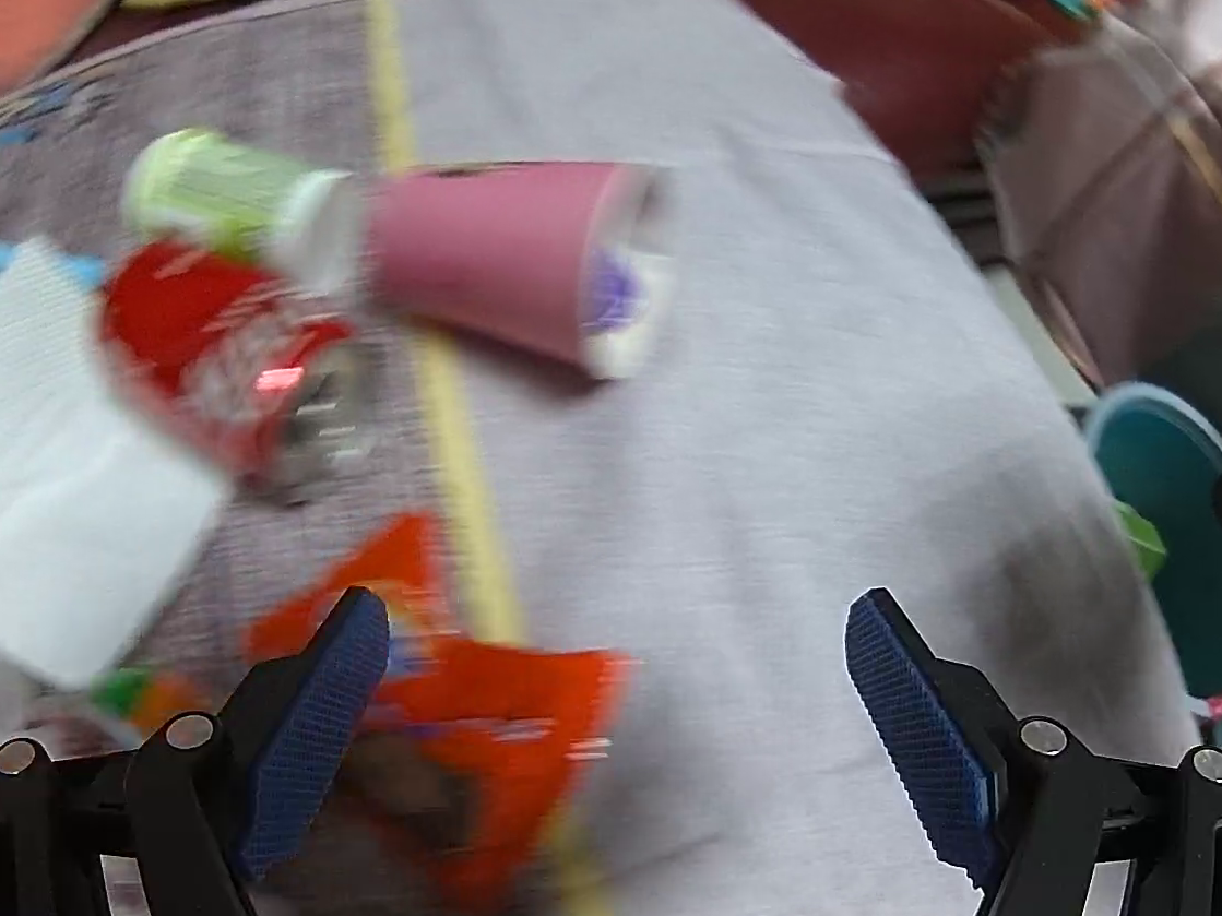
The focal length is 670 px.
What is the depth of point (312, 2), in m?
0.351
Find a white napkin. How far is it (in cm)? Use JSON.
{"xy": [63, 563], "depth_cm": 16.9}
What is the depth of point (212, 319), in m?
0.170
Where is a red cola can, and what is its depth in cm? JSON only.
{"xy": [239, 361], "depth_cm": 16.5}
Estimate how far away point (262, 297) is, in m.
0.179
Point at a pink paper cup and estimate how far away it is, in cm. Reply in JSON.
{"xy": [549, 258], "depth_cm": 18.5}
